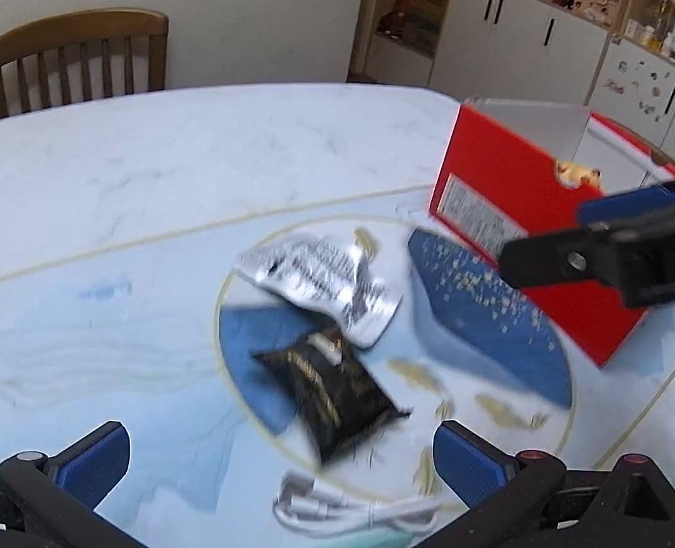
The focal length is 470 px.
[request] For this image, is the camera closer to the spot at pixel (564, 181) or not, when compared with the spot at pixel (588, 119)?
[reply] Yes
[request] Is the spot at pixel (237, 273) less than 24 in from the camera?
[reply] Yes
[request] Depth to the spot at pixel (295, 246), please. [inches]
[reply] Around 12.7 in.
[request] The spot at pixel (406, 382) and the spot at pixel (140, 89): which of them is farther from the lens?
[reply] That would be the spot at pixel (140, 89).
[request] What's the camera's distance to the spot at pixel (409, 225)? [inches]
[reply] Its depth is about 15.6 in.
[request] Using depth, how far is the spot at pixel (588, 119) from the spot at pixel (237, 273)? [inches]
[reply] My estimate is 18.6 in.
